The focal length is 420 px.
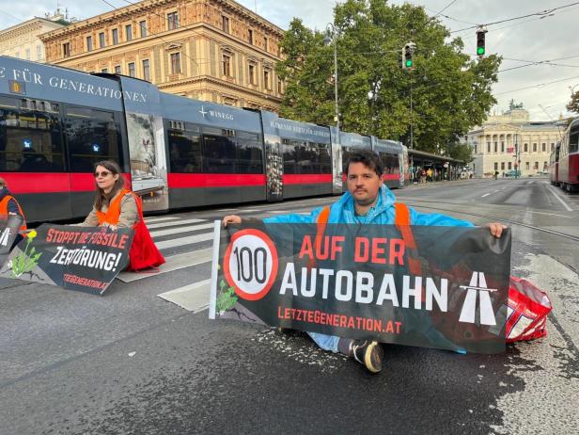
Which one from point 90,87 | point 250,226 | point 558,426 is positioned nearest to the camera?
point 558,426

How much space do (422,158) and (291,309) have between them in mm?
48813

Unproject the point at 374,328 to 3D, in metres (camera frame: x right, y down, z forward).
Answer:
(0.56, 0.73, 2.75)

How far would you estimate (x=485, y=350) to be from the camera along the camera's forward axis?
257 cm

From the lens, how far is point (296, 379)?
251 centimetres

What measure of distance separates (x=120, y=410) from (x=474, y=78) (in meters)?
49.0

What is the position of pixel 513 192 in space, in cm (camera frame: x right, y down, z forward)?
(1291, -143, 2391)

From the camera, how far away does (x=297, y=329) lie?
304 cm

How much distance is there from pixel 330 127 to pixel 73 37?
42161 millimetres

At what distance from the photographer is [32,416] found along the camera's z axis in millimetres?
2178

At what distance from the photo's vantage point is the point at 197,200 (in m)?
13.3

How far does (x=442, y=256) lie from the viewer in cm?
268

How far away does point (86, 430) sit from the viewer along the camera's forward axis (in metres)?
2.05

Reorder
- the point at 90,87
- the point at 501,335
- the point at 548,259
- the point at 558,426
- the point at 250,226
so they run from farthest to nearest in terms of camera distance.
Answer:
the point at 90,87
the point at 548,259
the point at 250,226
the point at 501,335
the point at 558,426

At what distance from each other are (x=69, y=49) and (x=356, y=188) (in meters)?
57.2

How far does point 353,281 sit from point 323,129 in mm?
18686

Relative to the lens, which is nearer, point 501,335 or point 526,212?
point 501,335

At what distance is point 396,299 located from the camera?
2.74 metres

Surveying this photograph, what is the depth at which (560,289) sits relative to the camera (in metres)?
4.36

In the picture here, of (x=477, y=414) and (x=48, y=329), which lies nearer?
(x=477, y=414)

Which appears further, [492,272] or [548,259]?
[548,259]

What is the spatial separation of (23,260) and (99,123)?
6.15 m

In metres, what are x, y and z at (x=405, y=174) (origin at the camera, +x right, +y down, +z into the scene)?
(9.50, -3.50, 34.00)
